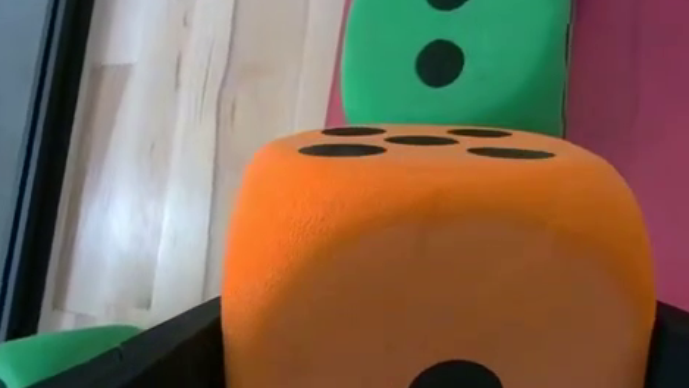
Depth reading at the orange die at (438, 315), in inches? No need to be exact.
=> 3 inches.
Distance of the surface at (105, 33) from the lens, in inches? No need to be exact.
=> 14 inches.
Of the surface at (50, 85) and the surface at (341, 15), which lies nearer to the camera?
=> The surface at (341, 15).
Guess how far the surface at (263, 375) is from the lens. Use inches. No need to be exact.
=> 3 inches.
